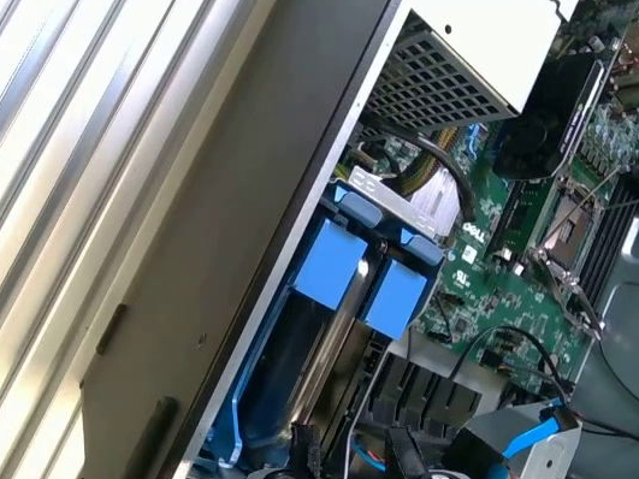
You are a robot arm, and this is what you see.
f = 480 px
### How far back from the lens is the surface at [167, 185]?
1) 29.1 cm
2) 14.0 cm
1

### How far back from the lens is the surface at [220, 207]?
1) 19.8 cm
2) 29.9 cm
1

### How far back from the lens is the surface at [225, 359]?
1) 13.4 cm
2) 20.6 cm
1

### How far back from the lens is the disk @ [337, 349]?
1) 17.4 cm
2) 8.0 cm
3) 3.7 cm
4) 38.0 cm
1

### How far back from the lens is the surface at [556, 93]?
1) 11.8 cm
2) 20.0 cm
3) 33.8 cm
3

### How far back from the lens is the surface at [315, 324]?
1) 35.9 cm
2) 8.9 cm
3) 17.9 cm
3

